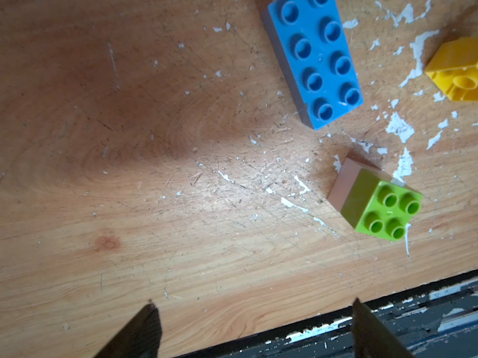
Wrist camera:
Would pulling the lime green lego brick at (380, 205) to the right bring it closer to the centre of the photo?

No.

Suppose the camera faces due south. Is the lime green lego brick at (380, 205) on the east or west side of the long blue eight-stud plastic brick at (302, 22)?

West.

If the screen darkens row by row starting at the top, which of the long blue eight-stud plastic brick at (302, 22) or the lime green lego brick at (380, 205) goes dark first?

The long blue eight-stud plastic brick.

